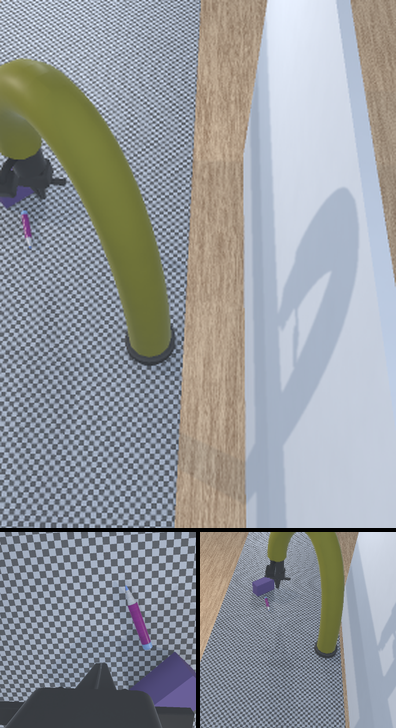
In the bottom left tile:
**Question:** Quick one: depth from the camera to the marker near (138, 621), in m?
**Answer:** 0.207

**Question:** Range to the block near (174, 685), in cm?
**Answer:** 18.5

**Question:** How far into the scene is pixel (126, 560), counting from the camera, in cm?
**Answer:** 19.9

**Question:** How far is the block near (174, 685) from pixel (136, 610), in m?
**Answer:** 0.100

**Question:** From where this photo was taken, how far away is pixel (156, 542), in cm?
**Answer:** 18.8

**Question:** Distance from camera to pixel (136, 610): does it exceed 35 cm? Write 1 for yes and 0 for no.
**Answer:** 0

